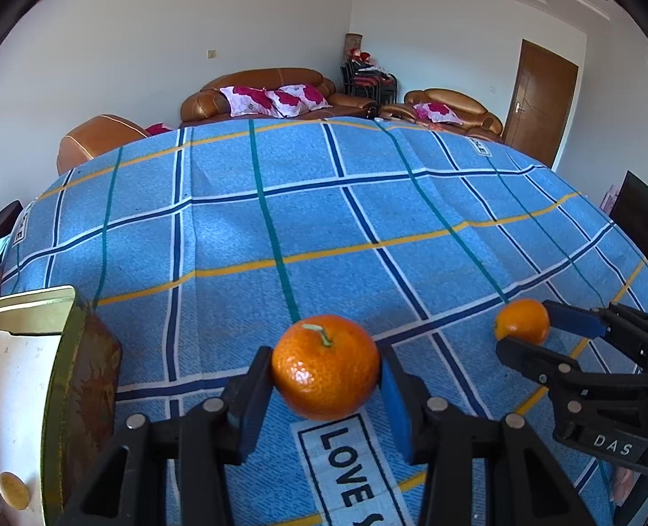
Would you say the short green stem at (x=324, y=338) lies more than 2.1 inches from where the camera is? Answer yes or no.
yes
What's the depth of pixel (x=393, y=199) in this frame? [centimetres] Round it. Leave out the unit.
25
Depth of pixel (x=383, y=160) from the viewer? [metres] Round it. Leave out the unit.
0.26
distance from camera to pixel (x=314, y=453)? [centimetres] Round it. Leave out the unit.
10
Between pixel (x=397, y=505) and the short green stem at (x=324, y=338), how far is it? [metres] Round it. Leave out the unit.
0.09
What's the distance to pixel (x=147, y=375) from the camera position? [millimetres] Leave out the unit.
119
